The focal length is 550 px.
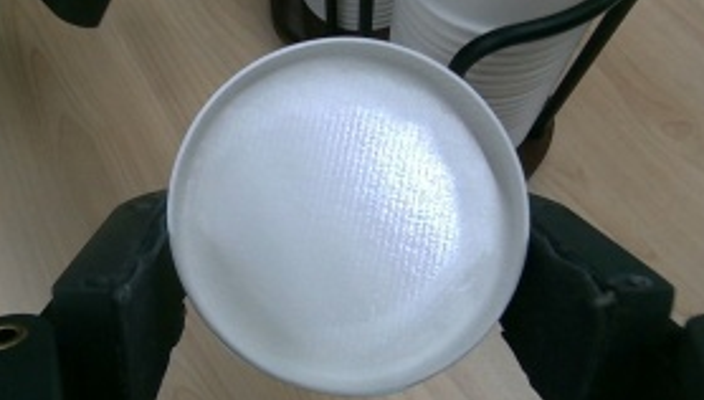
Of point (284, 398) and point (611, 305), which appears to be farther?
point (284, 398)

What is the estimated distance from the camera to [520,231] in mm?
87

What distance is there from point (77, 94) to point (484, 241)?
299 millimetres

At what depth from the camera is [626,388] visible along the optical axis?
7.7 cm

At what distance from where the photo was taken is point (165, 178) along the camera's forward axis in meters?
0.291

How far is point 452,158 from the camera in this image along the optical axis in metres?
0.090

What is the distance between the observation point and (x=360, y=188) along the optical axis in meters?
0.088

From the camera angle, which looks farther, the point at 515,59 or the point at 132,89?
the point at 132,89

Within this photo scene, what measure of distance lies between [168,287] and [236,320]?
1.2cm

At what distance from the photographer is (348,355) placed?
0.083 m

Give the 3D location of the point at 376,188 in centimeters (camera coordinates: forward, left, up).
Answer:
(8.8, -0.3, 0.2)

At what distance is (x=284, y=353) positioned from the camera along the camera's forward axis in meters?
0.082

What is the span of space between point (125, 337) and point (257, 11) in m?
0.303

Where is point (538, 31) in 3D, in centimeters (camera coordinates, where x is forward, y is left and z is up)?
(16.9, -5.4, 5.0)

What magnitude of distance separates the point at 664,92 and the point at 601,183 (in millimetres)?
68

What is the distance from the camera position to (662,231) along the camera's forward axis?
28.1 centimetres

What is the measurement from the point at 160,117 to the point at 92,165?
0.047 meters

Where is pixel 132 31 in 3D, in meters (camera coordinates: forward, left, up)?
(0.331, 0.138, 0.106)

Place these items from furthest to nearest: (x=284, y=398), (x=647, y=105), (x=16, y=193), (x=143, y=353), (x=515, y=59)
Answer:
1. (x=647, y=105)
2. (x=16, y=193)
3. (x=284, y=398)
4. (x=515, y=59)
5. (x=143, y=353)

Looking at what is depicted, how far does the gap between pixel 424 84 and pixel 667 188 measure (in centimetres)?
24.7

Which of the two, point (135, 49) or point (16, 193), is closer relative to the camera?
point (16, 193)

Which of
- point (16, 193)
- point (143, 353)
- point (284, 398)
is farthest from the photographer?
point (16, 193)

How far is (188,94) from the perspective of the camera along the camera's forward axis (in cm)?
31.2
